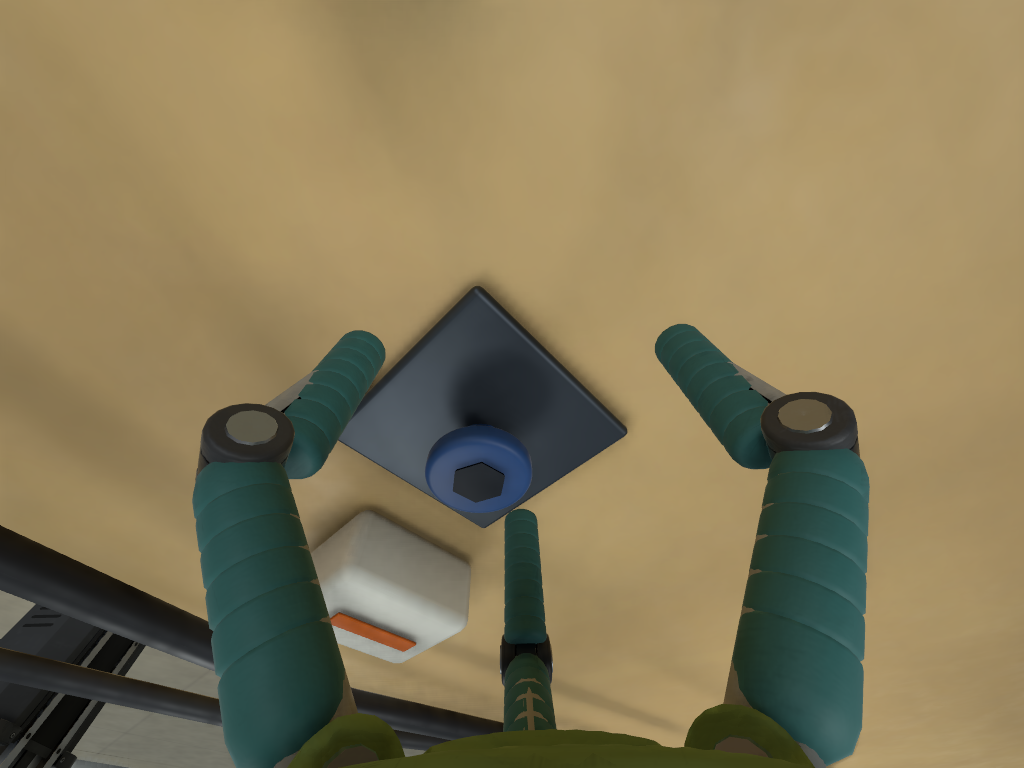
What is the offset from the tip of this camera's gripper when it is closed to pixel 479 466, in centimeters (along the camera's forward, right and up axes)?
(4.8, -1.8, -2.7)

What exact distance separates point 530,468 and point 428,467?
50mm

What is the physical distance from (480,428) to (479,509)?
4.9cm

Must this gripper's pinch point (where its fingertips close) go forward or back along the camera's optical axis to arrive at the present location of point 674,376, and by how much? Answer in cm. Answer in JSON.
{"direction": "back", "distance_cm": 2.7}

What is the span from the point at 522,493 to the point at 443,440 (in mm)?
50

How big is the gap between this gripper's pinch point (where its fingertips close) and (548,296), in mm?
75

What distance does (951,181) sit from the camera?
159 mm

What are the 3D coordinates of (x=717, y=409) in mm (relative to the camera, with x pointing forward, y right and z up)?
(82, 45, -6)

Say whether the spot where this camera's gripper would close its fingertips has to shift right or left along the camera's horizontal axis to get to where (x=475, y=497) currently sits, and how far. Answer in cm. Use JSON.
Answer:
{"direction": "left", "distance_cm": 2.1}

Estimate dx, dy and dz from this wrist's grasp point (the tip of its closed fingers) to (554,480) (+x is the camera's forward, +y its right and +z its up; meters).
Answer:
(0.107, 0.024, -0.049)

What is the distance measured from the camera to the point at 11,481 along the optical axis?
232 millimetres

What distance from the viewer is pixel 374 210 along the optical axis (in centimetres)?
15.7

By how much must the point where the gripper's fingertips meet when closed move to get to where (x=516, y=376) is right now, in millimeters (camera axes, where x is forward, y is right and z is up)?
(65, -1, 16)

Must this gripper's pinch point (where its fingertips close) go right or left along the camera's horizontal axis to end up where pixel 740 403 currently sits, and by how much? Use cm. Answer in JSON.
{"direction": "right", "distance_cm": 4.5}

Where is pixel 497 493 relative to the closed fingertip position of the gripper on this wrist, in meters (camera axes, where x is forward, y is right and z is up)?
(0.058, -0.010, -0.043)

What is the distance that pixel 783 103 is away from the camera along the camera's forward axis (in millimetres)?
142

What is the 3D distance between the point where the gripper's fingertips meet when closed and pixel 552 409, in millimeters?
79

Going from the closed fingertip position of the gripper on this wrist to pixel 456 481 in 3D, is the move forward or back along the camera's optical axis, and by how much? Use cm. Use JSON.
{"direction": "forward", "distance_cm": 5.3}

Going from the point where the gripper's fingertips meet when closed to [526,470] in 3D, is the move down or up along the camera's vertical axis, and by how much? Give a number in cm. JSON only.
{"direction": "down", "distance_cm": 3.0}

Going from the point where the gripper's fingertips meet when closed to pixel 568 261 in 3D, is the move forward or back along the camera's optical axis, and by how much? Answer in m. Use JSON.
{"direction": "forward", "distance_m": 0.042}
